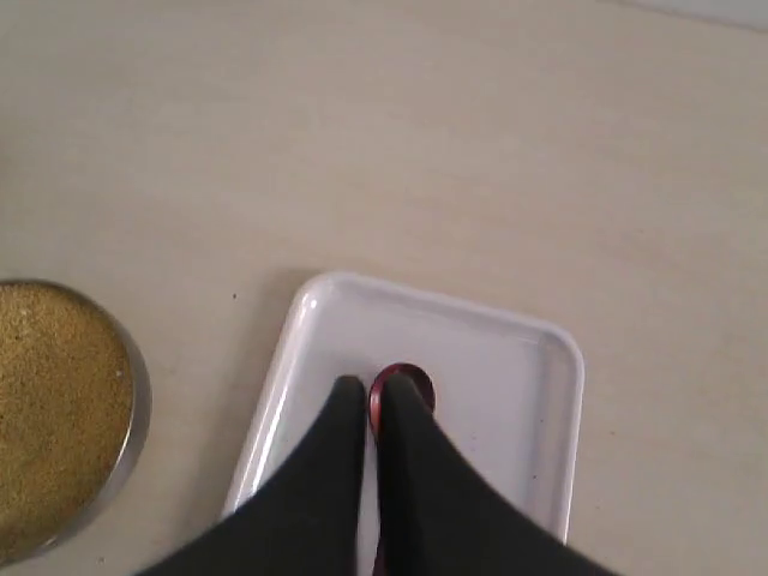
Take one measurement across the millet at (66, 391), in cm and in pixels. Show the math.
Actual span ≈ 12.6 cm
Opposite edges: (66, 291), (66, 525)
Span in pixels = 525 - 291 = 234 px
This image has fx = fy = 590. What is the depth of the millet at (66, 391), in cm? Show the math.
Depth = focal length · actual span / span in pixels = 590 · 12.6 / 234 = 31.8 cm
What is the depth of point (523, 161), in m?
0.471
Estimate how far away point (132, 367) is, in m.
0.325
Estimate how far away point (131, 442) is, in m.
0.311
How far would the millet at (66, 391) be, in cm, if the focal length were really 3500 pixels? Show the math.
Depth = focal length · actual span / span in pixels = 3500 · 12.6 / 234 = 188.5 cm
